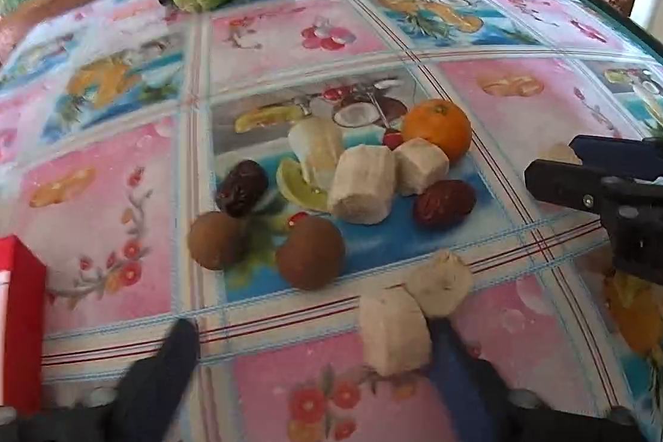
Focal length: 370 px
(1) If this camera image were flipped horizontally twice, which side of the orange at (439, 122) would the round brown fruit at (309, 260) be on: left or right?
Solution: Left.
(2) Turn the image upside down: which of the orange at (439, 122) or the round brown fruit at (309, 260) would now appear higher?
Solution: The round brown fruit.
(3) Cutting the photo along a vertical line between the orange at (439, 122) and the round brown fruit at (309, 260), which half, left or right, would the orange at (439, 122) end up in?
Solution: Right.
